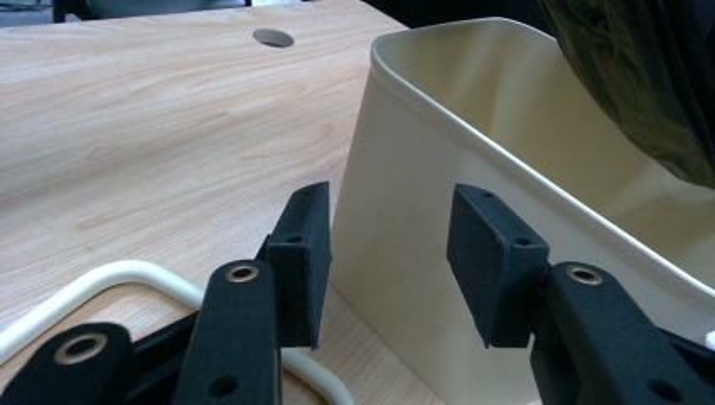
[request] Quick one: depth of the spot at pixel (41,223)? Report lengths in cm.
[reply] 21.0 centimeters.
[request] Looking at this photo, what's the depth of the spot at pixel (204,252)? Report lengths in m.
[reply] Depth: 0.225 meters.
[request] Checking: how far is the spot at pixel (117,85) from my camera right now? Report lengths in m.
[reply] It's about 0.311 meters away.
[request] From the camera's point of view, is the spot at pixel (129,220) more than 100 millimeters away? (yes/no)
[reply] yes
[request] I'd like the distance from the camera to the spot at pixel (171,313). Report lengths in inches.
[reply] The depth is 7.7 inches.
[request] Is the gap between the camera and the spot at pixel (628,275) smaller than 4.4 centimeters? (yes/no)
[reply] no
